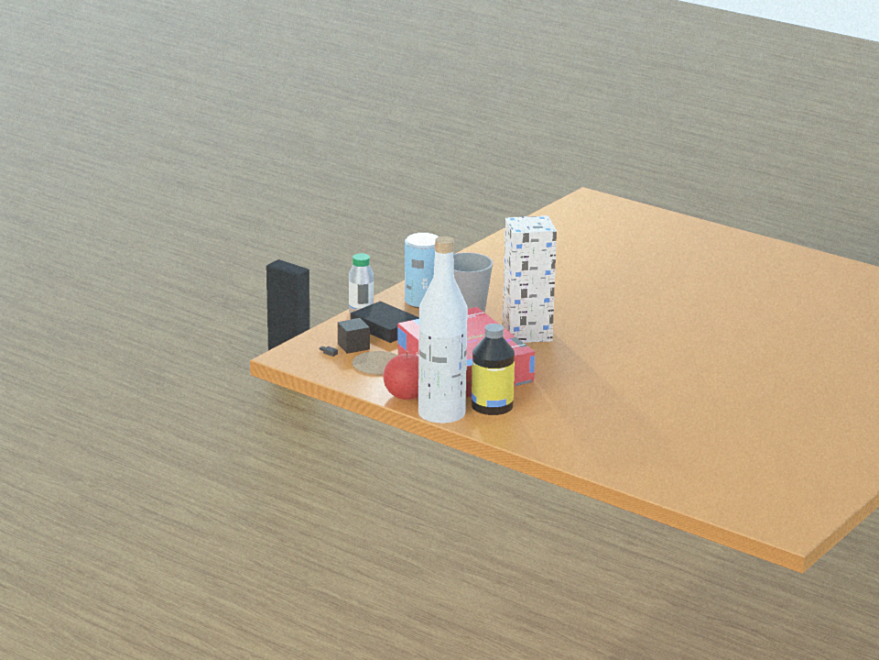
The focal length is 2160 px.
[request] The coaster @ column 373, row 362 from the box @ column 383, row 320, distance? Answer in feet.
[reply] around 0.4ft
[request] Find the real distance, not the image one, between the bottle @ column 361, row 283 and the spot at pixel column 464, row 352. Answer in feet.
[reply] around 1.4ft
[request] Which sits closer to the camera, the spot at pixel column 771, row 225 or the coaster @ column 373, row 362, in this frame?
[reply] the coaster @ column 373, row 362
